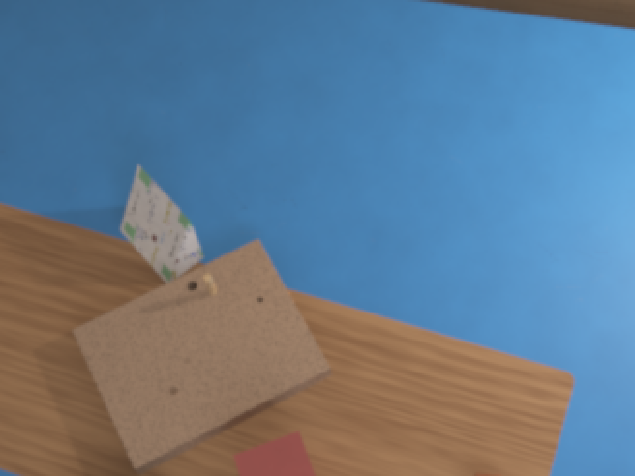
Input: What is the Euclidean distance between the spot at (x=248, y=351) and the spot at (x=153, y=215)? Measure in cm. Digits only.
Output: 15.8
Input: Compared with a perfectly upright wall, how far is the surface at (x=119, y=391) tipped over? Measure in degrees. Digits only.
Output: 90
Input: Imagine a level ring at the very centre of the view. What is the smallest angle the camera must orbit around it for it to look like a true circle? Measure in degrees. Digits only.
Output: 27
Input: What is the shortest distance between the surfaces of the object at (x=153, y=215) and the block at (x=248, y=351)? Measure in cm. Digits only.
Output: 0.9
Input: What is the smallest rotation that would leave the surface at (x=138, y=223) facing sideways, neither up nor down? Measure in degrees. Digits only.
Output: 30
